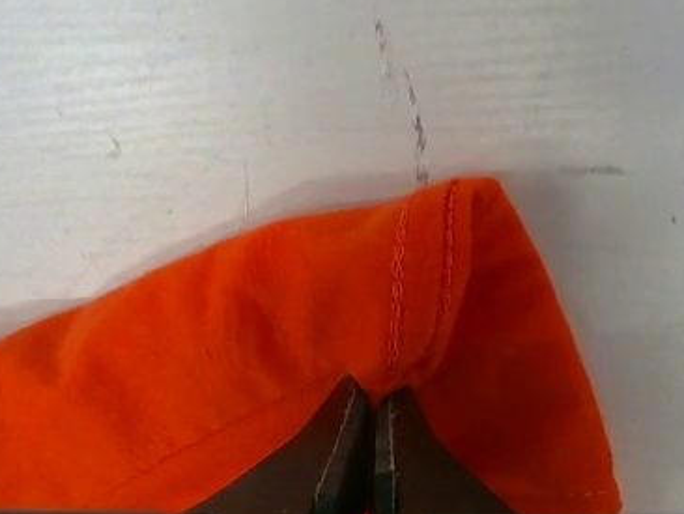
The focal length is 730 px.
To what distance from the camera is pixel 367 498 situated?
0.08 metres

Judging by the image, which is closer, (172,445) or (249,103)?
(249,103)

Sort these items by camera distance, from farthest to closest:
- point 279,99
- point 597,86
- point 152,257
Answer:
point 152,257
point 279,99
point 597,86

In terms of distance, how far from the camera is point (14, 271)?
0.601 feet

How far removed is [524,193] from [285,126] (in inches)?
1.91

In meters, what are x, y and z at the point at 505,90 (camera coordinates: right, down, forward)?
(0.029, -0.029, 0.130)

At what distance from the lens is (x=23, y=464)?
0.613ft

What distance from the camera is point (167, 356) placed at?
0.16 meters

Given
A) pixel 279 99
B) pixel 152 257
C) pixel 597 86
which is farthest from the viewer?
pixel 152 257

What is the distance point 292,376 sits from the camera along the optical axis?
15.2cm

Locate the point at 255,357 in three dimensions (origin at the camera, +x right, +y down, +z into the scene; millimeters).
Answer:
(-18, 21, 154)

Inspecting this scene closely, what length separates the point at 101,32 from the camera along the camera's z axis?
0.515ft

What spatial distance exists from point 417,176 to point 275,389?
5.4 cm

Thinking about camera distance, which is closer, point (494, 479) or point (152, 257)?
point (494, 479)

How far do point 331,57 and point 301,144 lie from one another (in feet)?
0.06

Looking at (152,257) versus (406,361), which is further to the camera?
(152,257)

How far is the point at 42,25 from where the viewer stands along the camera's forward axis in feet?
0.53

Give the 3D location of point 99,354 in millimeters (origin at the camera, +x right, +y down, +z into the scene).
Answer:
(-55, 22, 170)

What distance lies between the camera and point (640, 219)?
0.414 feet

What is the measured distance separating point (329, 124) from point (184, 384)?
0.07 m

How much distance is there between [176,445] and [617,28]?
12.6 cm

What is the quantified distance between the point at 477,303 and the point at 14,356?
11.6 centimetres

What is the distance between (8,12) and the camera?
164 millimetres
